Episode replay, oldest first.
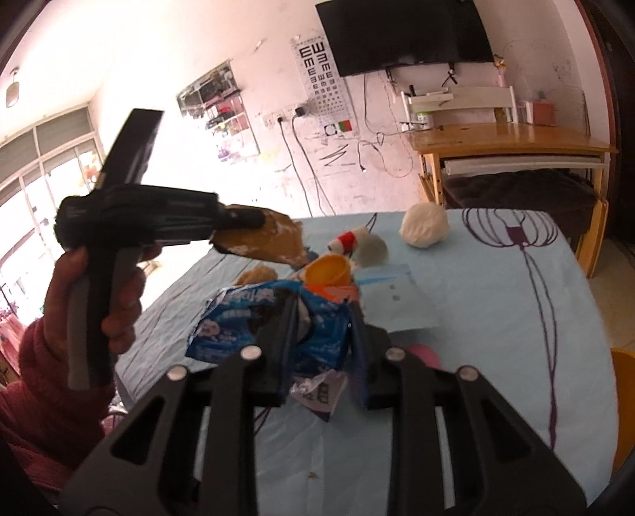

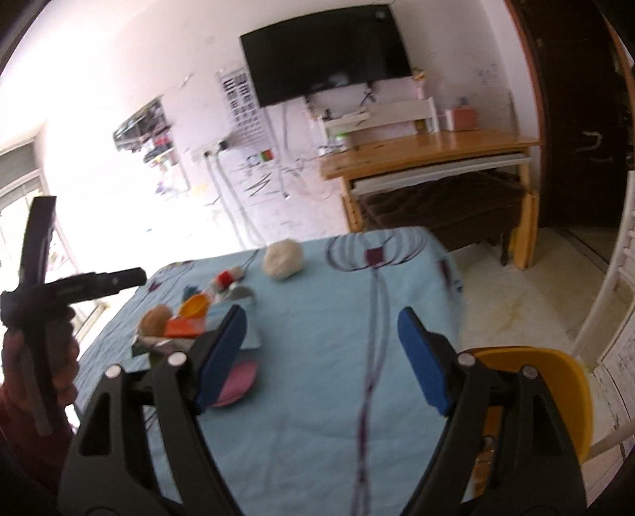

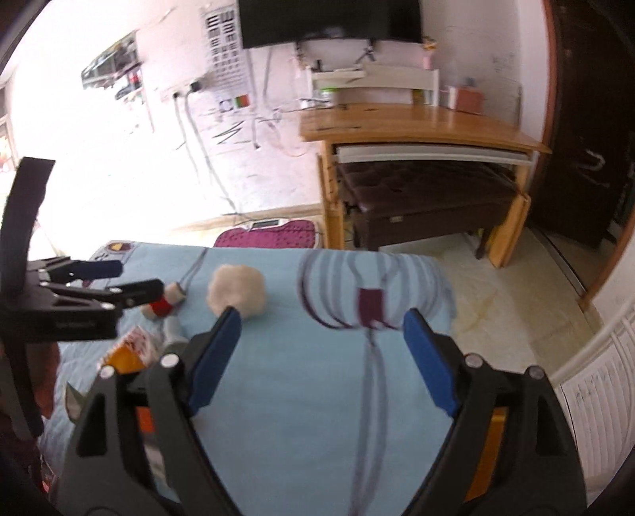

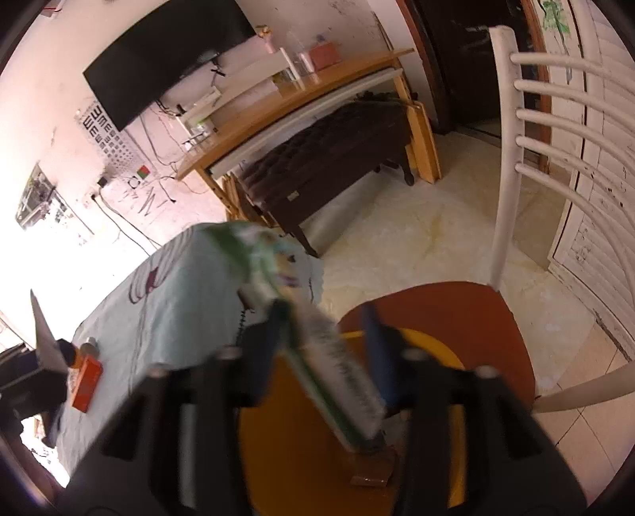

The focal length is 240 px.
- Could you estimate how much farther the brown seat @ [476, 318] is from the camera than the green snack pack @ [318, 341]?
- 0.259 m.
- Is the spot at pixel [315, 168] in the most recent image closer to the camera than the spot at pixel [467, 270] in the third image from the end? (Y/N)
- Y.
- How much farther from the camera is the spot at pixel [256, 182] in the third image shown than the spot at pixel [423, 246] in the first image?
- 1.221 m.
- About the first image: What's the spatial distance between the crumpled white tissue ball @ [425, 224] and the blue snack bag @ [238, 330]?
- 0.222 m.
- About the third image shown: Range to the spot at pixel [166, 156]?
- 1.297 m.
